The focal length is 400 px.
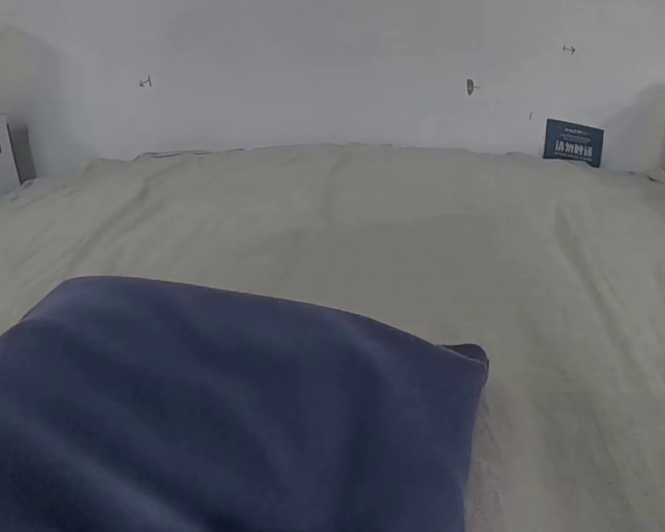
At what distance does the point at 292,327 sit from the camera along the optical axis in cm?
13.6

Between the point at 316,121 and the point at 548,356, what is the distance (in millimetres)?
1084

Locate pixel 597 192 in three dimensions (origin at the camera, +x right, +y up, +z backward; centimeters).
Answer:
(40.5, 13.9, -54.4)

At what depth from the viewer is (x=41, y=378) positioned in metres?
0.11

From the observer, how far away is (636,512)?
0.10 metres

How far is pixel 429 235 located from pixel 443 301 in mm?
112

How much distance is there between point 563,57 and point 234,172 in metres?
0.94

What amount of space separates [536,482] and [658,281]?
266mm

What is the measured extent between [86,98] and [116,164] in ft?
1.33

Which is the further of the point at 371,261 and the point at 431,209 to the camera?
the point at 431,209

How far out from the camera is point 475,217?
39.1 centimetres

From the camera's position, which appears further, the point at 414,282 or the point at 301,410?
the point at 414,282

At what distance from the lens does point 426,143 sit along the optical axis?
1.12 m

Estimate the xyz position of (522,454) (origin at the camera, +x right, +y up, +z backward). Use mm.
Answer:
(77, -72, -137)

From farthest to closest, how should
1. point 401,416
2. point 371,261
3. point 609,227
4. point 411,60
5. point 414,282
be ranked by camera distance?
point 411,60, point 609,227, point 371,261, point 414,282, point 401,416

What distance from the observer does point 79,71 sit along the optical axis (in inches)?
47.51

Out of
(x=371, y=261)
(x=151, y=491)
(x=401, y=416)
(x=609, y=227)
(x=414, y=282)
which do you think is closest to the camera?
(x=151, y=491)

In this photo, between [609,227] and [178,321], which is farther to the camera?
[609,227]

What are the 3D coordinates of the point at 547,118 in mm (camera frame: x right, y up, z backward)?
(589, 447, -1013)

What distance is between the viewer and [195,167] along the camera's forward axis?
77.2cm

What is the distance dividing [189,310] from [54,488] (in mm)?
76

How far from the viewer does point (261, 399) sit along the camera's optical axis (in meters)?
0.12

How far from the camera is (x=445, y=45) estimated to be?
1005 millimetres
